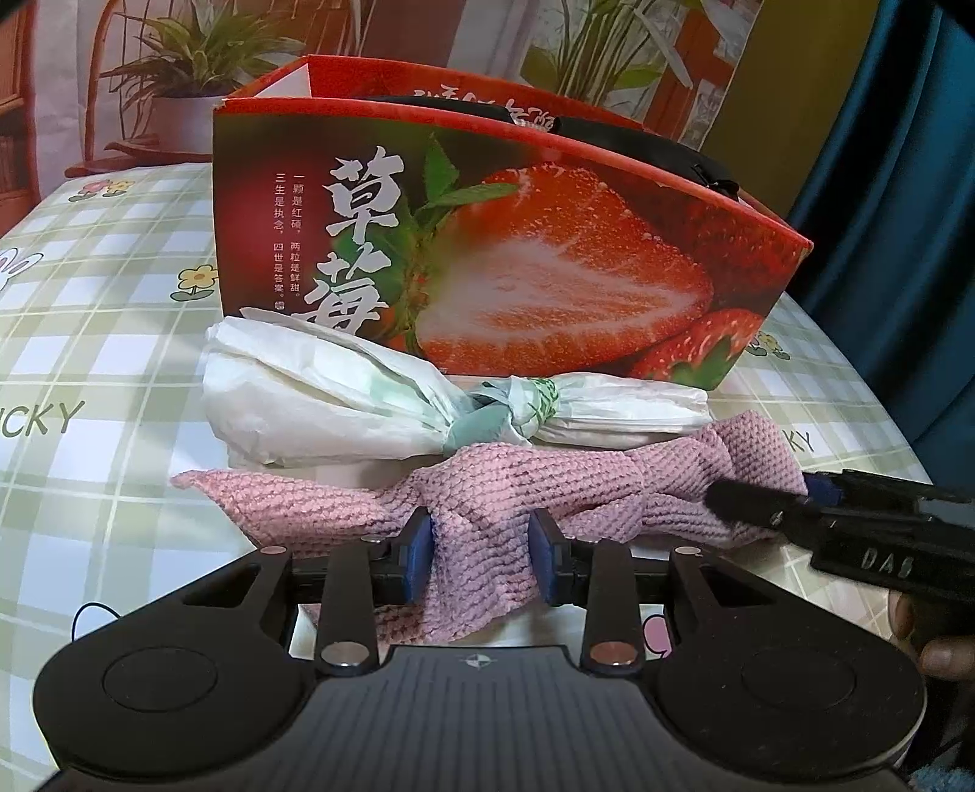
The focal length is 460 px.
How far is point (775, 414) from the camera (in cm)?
30.0
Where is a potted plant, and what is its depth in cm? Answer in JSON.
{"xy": [183, 92], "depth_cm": 39.8}
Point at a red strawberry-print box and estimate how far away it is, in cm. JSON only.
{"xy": [488, 256], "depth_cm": 18.6}
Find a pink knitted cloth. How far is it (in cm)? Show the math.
Location: (488, 488)
Edges: (484, 444), (503, 615)
Span in the image = sqrt((503 - 484)^2 + (615 - 444)^2) = 172 px
Actual span ≈ 6.0 cm
Distance from the camera = focal length * actual span / span in the image = 460 * 6.0 / 172 = 16.0 cm
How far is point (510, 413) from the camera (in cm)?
16.7
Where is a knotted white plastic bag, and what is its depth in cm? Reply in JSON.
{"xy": [342, 396], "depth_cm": 15.0}
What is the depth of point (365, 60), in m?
0.270
